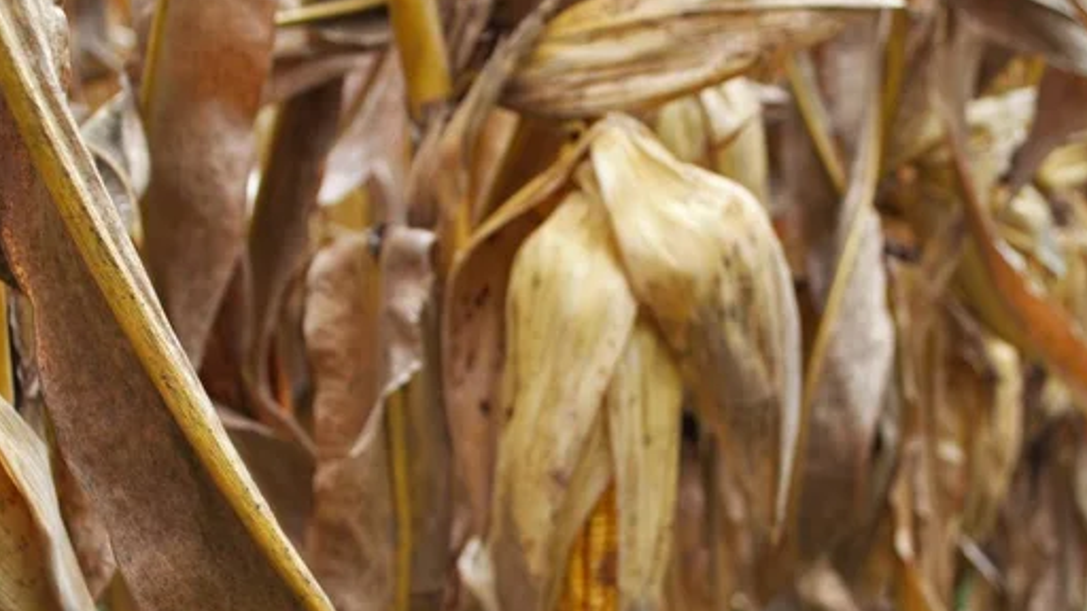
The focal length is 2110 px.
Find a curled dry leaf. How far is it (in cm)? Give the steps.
Position in the image: (846, 365)
Edges: (824, 552), (875, 47)
Size in pixels = sqrt((875 - 824)**2 + (552 - 47)**2) = 508 px
Actual size ~ 23.7 cm
Distance from the camera = focal length * actual size / size in pixels = 2110 * 23.7 / 508 = 98.4 cm
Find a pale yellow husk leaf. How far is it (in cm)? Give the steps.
Position in the image: (710, 295)
Edges: (625, 117), (782, 512)
Size in pixels = sqrt((782 - 625)**2 + (512 - 117)**2) = 425 px
Actual size ~ 16.4 cm
Distance from the camera = focal length * actual size / size in pixels = 2110 * 16.4 / 425 = 81.4 cm
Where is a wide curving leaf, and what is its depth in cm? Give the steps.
Position in the image: (684, 26)
Edges: (506, 90), (901, 1)
Size in pixels = sqrt((901 - 506)**2 + (90 - 1)**2) = 405 px
Actual size ~ 16.0 cm
Distance from the camera = focal length * actual size / size in pixels = 2110 * 16.0 / 405 = 83.4 cm
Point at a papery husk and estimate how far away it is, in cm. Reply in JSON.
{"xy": [555, 408], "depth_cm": 81.6}
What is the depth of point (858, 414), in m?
0.977
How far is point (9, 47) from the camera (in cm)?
61.4
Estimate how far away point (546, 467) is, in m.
0.817
